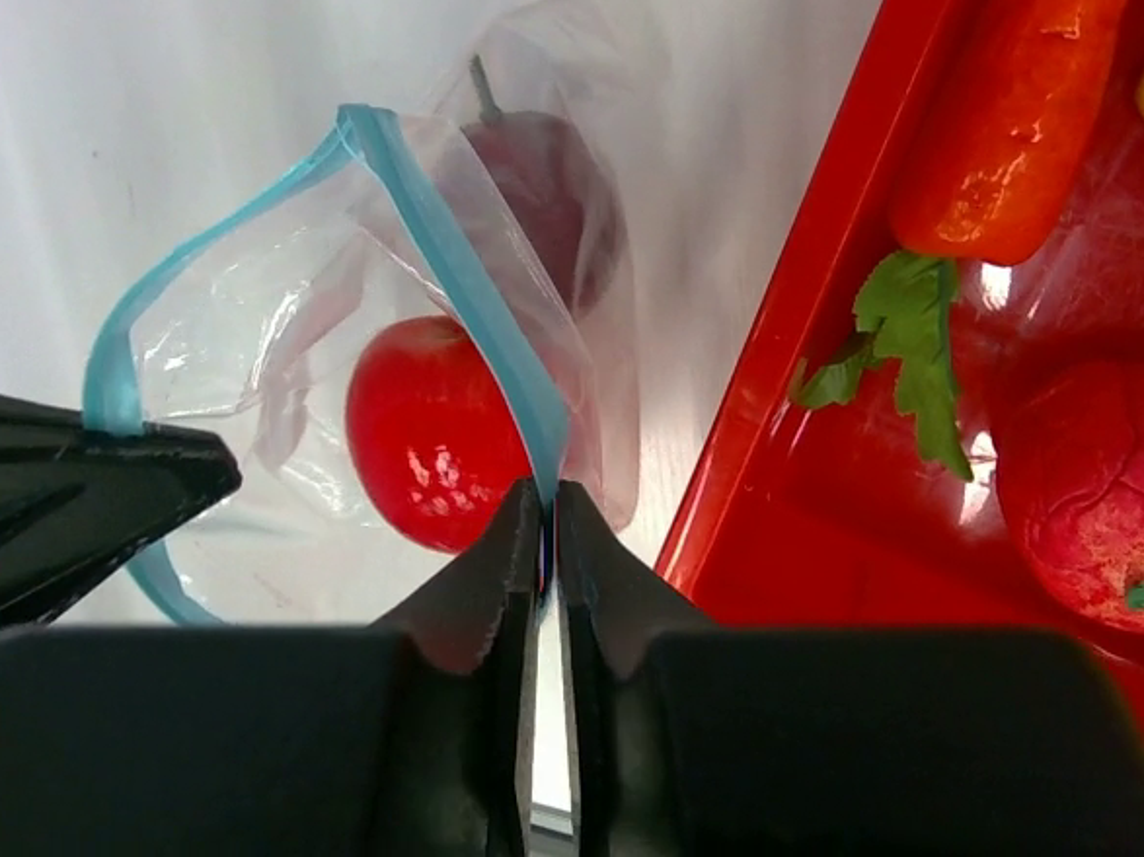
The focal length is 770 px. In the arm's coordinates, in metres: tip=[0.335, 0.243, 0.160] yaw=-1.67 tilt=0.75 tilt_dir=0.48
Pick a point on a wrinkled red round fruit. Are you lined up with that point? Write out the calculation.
Wrinkled red round fruit: pixel (1086, 447)
Going straight down, the gripper lands at: (734, 355)
Error right in the picture ≈ 0.101 m
Error up in the picture ≈ -0.003 m
Picture right, in the arm's axes = (cos(yaw), sin(yaw)) = (cos(-1.67), sin(-1.67)) = (-0.099, -0.995)
Picture up, in the arm's axes = (-sin(yaw), cos(yaw)) = (0.995, -0.099)
Move = error right · picture right + error up · picture up = 0.101 · (-0.099, -0.995) + (-0.003) · (0.995, -0.099) = (-0.013, -0.100) m
New position = tip + move = (0.335, 0.243) + (-0.013, -0.100) = (0.322, 0.143) m
Length of the move = √((-0.013)² + (-0.100)²) = 0.101 m
Lined up (within 0.02 m)? 0.101 ≥ 0.02, so no
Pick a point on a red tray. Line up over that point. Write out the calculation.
Red tray: pixel (813, 521)
Going straight down, the gripper lands at: (734, 355)
Error right in the picture ≈ 0.032 m
Error up in the picture ≈ -0.057 m
Picture right, in the arm's axes = (cos(yaw), sin(yaw)) = (cos(-1.67), sin(-1.67)) = (-0.099, -0.995)
Picture up, in the arm's axes = (-sin(yaw), cos(yaw)) = (0.995, -0.099)
Move = error right · picture right + error up · picture up = 0.032 · (-0.099, -0.995) + (-0.057) · (0.995, -0.099) = (-0.060, -0.026) m
New position = tip + move = (0.335, 0.243) + (-0.060, -0.026) = (0.275, 0.217) m
Length of the move = √((-0.060)² + (-0.026)²) = 0.065 m
Lined up before the move (within 0.02 m)? 0.065 ≥ 0.02, so no
